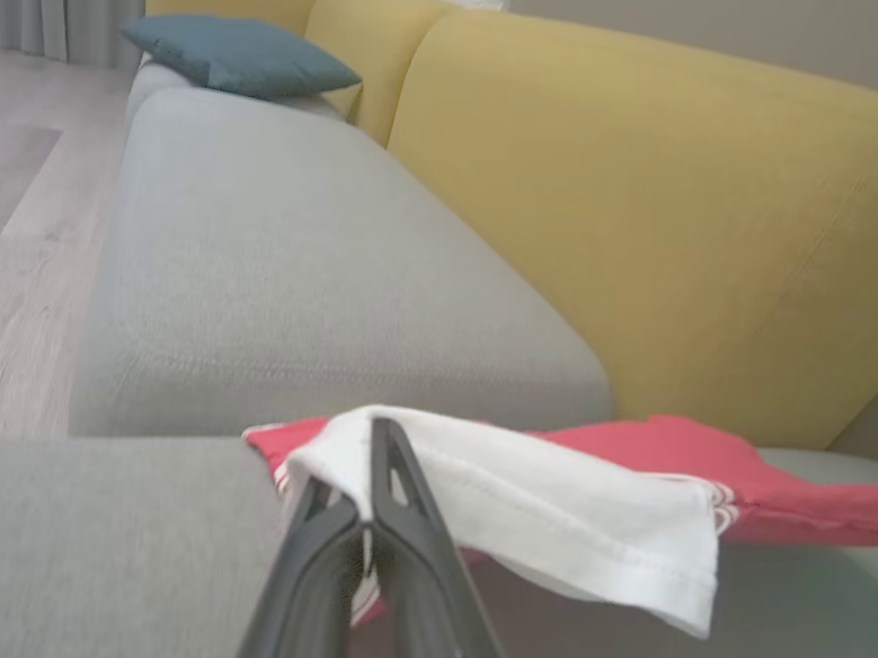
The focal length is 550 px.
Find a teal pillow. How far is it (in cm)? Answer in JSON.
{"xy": [238, 53], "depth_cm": 132.0}
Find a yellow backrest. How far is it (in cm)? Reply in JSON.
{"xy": [656, 207], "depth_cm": 63.8}
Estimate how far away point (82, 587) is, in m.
0.225
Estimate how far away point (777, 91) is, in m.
0.556
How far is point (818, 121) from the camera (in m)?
0.506
